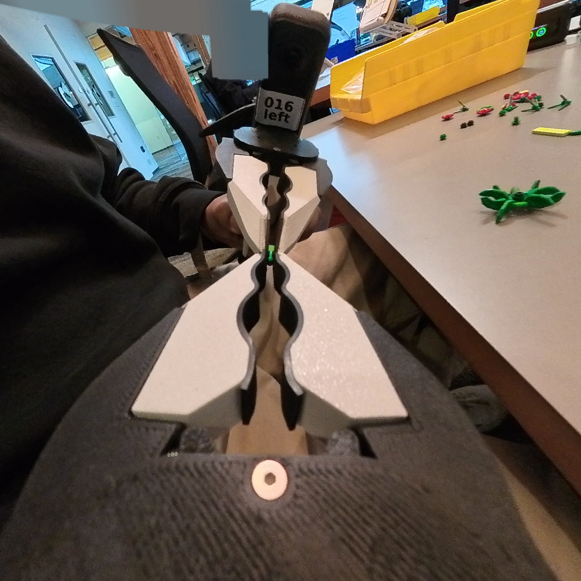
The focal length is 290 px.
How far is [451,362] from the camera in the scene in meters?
0.24

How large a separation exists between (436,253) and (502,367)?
0.09 meters

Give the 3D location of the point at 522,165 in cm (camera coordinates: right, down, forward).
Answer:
(20.1, -11.0, 26.3)

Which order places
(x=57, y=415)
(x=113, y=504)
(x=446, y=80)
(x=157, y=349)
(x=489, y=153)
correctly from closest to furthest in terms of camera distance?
(x=113, y=504), (x=157, y=349), (x=57, y=415), (x=489, y=153), (x=446, y=80)

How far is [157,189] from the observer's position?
1.183ft

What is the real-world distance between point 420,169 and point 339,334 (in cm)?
30.5

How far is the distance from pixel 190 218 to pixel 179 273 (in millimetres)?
79

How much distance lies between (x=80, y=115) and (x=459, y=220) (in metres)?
5.34

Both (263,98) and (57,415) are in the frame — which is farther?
(263,98)

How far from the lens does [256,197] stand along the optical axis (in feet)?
0.57

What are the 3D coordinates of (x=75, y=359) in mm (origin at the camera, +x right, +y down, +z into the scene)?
(-131, 42, 169)

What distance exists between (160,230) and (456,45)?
21.60 inches

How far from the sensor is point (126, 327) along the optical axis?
0.675 ft

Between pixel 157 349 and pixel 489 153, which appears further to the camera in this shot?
pixel 489 153

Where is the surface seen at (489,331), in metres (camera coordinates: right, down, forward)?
(0.097, 0.019, 0.151)

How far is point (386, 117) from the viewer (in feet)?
1.72

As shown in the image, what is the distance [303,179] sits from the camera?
8.19 inches

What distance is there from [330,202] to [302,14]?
22.3cm

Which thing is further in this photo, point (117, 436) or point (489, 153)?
point (489, 153)

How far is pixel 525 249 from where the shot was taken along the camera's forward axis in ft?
0.61

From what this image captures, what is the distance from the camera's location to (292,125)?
0.25 metres

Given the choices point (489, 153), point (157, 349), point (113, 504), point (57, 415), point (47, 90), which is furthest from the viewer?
point (489, 153)

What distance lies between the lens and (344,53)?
1.81 meters
